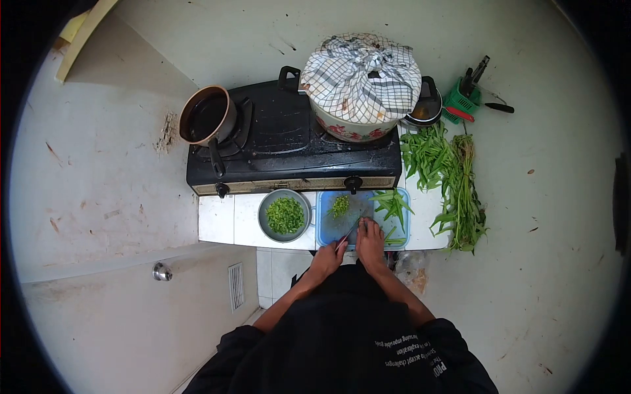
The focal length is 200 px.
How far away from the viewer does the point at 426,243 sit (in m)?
0.617

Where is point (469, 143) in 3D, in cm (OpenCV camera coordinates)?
(55.5, -22.7, 57.5)

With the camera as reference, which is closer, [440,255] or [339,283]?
[339,283]

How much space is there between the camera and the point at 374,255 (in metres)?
0.538

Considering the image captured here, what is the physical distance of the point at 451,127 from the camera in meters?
0.639

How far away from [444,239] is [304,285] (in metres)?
0.504

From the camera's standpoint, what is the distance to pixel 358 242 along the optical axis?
0.580 meters

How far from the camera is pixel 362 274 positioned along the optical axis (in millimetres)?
542

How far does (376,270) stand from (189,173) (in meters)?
0.677

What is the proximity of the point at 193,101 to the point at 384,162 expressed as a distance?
61.9cm

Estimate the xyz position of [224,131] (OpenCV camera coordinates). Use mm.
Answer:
(-277, -211, 512)

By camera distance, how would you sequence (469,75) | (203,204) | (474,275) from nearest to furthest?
1. (469,75)
2. (474,275)
3. (203,204)

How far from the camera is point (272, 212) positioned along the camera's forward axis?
0.634m

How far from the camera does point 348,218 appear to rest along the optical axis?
0.630 m

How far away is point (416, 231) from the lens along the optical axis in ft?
2.052

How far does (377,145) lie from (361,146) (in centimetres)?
4.8

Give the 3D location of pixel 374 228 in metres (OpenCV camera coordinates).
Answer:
(0.157, 0.069, 0.567)

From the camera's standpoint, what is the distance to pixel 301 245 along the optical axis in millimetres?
666

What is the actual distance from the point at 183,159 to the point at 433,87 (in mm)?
801

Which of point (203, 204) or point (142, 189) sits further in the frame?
point (203, 204)

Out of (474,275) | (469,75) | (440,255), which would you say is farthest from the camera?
(440,255)

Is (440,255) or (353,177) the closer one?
(353,177)

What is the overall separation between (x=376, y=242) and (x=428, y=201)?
255 mm
